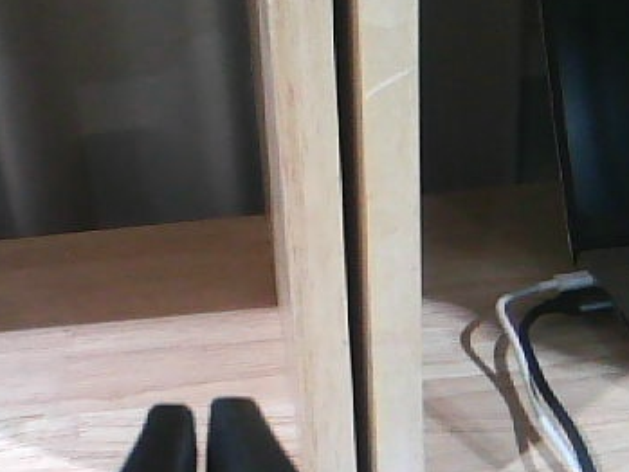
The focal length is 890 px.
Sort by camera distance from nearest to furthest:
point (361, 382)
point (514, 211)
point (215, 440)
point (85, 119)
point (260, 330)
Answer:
point (215, 440) < point (361, 382) < point (260, 330) < point (514, 211) < point (85, 119)

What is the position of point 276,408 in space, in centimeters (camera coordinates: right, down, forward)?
(-1.7, 7.8, 40.2)

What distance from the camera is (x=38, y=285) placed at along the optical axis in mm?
523

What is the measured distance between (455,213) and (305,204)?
343 millimetres

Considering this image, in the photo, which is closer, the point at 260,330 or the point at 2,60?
the point at 260,330

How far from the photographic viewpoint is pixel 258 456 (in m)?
0.099

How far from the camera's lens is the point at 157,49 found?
24.89 inches

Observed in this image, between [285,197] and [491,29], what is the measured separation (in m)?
0.406

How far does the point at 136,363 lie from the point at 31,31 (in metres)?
0.292

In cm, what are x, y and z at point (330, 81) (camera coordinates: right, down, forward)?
(0.4, -4.1, 24.0)

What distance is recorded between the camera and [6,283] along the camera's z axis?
1.731ft

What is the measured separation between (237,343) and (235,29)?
26.7cm

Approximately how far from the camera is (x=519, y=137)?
0.658m

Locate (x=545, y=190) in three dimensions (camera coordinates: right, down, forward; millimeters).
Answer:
(150, -30, 613)

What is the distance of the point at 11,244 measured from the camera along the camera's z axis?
58.3 centimetres

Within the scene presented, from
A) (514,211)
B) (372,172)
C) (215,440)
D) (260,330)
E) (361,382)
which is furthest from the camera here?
(514,211)

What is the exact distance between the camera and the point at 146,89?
25.35 inches

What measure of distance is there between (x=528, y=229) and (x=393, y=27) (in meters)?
0.343

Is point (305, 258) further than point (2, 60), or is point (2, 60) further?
point (2, 60)

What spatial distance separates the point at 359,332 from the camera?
26.4 centimetres

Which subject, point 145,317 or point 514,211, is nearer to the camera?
point 145,317

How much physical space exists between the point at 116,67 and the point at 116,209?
4.34 inches

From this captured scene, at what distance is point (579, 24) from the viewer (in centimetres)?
49.4
